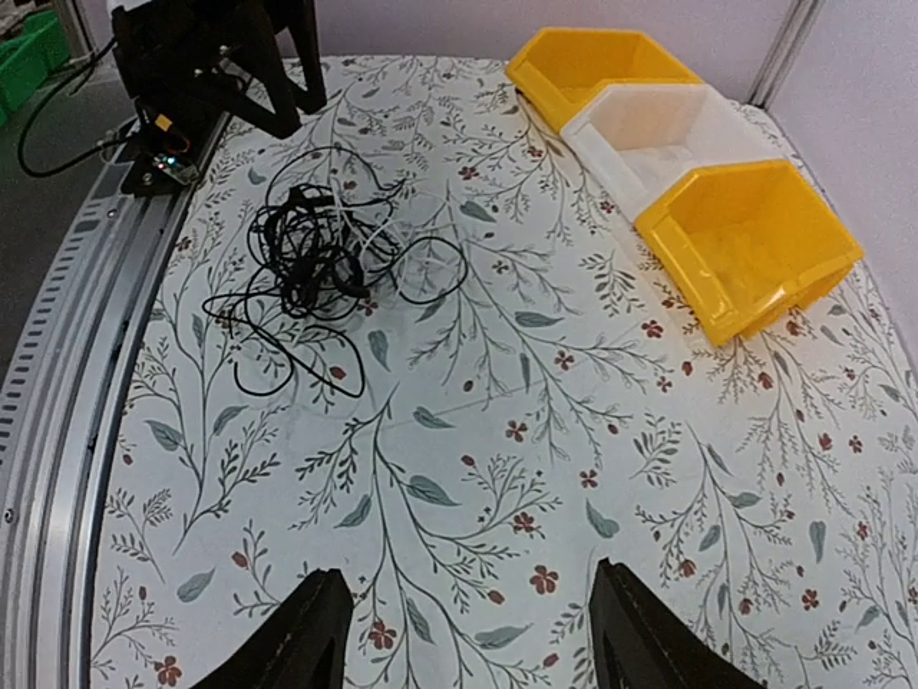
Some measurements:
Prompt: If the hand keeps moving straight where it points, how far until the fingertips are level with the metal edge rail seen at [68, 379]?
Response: 0.182 metres

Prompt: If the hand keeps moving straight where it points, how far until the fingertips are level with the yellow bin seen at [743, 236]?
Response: 0.349 metres

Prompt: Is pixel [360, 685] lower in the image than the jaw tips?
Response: yes

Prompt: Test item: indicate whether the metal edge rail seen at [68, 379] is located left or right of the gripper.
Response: left

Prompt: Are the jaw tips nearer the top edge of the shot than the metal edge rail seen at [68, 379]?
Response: no

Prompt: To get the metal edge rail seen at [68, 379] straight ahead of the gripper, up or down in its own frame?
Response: down

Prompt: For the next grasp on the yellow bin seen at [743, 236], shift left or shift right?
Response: right

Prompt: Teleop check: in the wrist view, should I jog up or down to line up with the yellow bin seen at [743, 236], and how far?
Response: up: 0.005 metres

